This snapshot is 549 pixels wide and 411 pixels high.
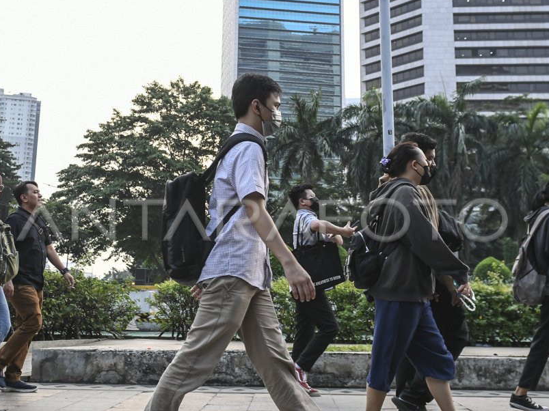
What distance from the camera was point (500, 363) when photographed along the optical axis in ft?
19.0

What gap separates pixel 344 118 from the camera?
111 feet

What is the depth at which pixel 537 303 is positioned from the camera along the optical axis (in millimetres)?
4702

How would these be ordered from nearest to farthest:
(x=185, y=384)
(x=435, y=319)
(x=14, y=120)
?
(x=185, y=384), (x=435, y=319), (x=14, y=120)

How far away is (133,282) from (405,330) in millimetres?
6413

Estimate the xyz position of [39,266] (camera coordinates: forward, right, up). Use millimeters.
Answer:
(5297, -2089, -544)

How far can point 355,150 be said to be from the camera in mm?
33690

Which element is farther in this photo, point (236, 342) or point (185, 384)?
point (236, 342)

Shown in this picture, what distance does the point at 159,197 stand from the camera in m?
32.1

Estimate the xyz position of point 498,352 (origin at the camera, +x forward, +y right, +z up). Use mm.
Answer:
(6926, 2562, -1691)

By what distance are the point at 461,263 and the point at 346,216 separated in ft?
118

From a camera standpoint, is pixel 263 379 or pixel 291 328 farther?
pixel 291 328

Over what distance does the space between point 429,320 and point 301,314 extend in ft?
5.45

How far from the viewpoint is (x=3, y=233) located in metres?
4.83

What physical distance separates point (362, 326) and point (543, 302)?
2.90 m

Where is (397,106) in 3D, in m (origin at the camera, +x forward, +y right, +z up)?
(33.83, 6.84, 5.53)

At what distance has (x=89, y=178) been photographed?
105ft

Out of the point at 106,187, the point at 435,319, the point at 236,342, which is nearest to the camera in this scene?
the point at 435,319

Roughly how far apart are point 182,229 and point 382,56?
9.29 metres

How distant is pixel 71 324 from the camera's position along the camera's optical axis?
8131 mm

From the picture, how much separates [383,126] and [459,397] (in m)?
6.18

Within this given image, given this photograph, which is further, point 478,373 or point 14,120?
point 14,120

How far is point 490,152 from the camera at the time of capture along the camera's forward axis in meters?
35.1
